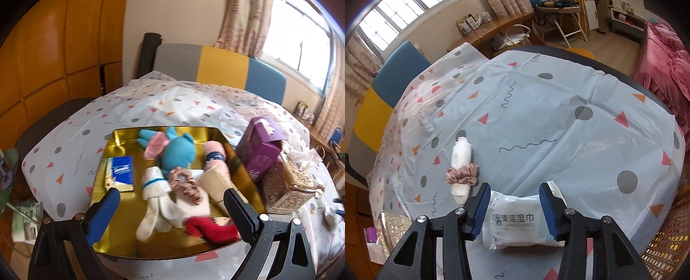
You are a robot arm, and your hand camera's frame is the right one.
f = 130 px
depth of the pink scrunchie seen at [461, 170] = 7.2 inches
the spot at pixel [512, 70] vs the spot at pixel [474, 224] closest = The spot at pixel [474, 224]
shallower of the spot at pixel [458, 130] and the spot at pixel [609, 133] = The spot at pixel [609, 133]
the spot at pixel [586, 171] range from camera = 5.9 inches
